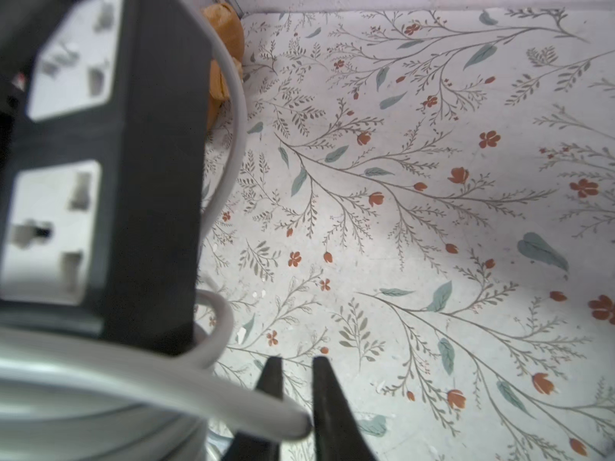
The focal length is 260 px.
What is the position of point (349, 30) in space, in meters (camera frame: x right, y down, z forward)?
(0.060, -0.266, 0.366)

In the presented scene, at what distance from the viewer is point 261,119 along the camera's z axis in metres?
0.389

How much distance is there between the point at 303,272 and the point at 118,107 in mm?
230

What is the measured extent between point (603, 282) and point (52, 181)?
0.959ft

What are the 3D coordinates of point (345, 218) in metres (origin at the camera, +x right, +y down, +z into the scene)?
(0.040, -0.012, 0.277)

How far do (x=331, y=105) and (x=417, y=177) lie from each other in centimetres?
15.1

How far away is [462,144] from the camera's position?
24.9 cm

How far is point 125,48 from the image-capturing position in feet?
0.218

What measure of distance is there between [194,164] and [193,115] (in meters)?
0.016

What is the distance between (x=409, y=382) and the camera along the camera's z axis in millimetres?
209

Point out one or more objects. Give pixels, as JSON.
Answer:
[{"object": "cord", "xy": [50, 379]}]

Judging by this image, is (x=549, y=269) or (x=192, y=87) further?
(x=549, y=269)

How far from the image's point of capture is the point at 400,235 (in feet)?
0.810

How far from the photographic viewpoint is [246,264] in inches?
12.36

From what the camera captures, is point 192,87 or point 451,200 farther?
point 451,200

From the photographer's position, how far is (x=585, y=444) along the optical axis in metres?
0.163

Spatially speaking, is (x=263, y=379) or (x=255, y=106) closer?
(x=263, y=379)

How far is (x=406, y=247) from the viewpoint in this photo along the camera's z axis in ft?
0.793
